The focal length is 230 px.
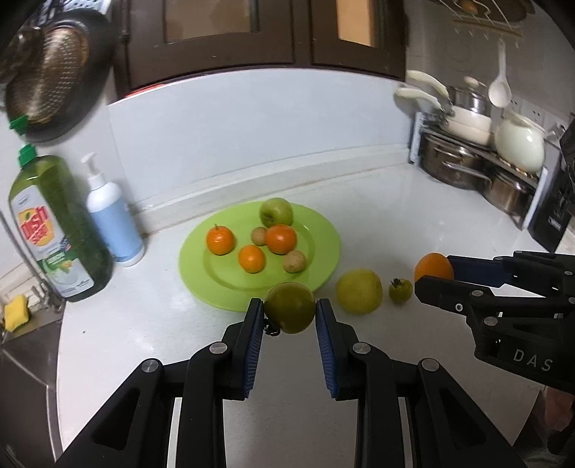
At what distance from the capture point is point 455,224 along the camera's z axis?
365 mm

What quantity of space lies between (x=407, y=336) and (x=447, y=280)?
12.9 centimetres

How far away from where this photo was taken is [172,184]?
14.61 inches

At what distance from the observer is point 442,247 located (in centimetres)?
31.5

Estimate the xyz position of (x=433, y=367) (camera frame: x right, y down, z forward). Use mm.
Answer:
(51, 46, 59)

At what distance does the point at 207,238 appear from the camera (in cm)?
30.2

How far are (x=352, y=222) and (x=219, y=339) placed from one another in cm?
27.1

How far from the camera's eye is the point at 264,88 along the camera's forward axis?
1.164 ft

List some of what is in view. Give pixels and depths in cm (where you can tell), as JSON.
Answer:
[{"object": "lime-green plate", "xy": [322, 254], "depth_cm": 29.4}, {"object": "small green persimmon", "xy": [400, 290], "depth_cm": 23.0}, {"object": "large yellow-green pear", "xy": [358, 291], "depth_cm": 21.3}, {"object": "green dish-soap bottle", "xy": [56, 232]}, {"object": "green apple", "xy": [276, 212], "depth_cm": 32.9}, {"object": "black knife block", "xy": [555, 224]}]

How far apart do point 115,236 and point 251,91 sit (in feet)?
1.063

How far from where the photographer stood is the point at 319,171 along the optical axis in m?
0.492

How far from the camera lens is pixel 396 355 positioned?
7.48 inches

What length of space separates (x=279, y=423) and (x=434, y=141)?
0.666 meters

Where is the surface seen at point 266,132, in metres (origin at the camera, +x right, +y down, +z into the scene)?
(-0.040, -0.191, 0.407)

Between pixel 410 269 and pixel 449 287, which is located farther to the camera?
pixel 410 269

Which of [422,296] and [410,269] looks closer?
[422,296]

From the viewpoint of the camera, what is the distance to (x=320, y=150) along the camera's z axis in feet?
1.580

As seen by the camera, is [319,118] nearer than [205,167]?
No
